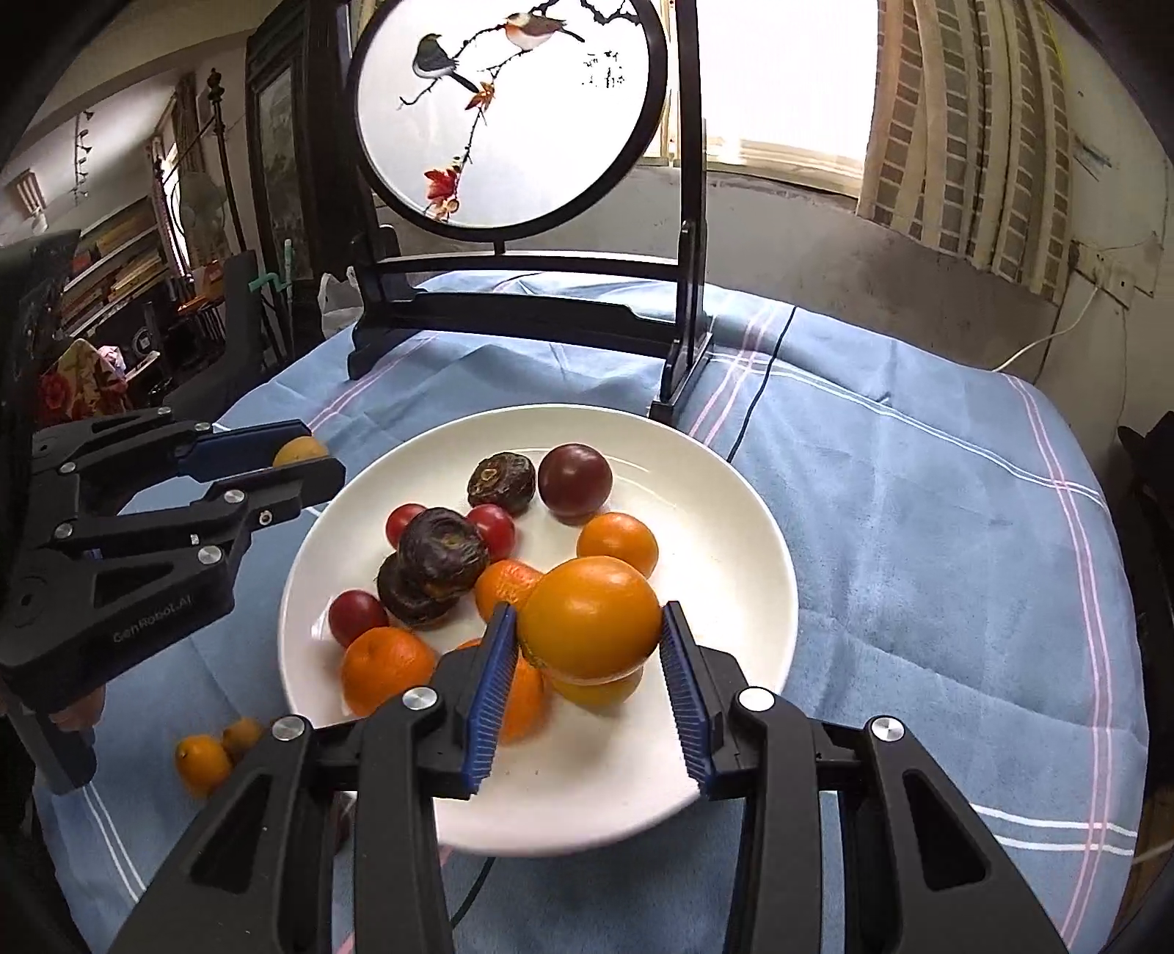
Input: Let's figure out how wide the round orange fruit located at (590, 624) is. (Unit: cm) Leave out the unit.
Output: 3.7
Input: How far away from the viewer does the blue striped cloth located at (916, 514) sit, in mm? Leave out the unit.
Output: 249
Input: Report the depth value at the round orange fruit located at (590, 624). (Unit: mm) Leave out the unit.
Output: 107
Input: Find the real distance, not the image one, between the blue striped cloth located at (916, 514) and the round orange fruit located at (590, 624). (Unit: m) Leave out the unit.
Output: 0.264
